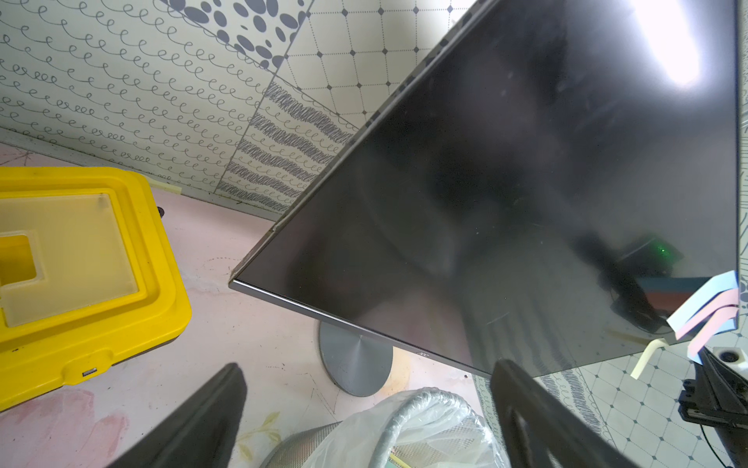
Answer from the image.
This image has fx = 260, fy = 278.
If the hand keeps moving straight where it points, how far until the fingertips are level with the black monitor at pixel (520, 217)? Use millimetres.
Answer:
Roughly 125 millimetres.
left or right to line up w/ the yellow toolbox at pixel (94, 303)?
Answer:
Left, as far as I can tell.
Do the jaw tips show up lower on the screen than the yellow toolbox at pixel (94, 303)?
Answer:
Yes.
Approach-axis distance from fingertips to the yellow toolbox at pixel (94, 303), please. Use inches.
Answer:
Around 3.8 inches forward.
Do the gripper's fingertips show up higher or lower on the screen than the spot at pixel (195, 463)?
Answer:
In the 2D image, the gripper's fingertips appear higher than the spot at pixel (195, 463).
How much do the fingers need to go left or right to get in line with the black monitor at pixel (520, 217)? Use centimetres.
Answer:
11.9 centimetres right to line up with the black monitor at pixel (520, 217).
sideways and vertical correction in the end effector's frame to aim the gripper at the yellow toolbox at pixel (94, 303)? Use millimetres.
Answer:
To line the gripper up with the yellow toolbox at pixel (94, 303) in its own frame, it should move 215 millimetres left and 53 millimetres down.
